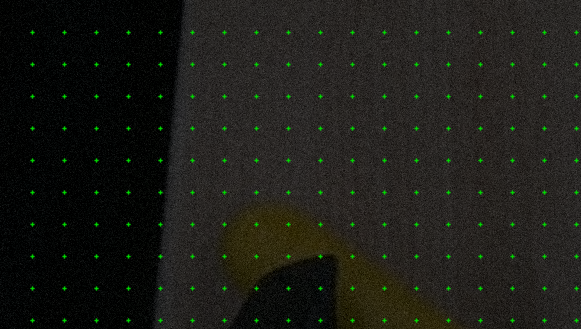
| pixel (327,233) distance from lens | 10 cm |
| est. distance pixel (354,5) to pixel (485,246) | 6 cm |
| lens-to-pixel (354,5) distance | 15 cm |
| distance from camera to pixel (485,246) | 12 cm |
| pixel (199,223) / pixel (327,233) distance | 4 cm |
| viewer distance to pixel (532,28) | 14 cm |
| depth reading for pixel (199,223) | 13 cm |
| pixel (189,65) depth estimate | 14 cm |
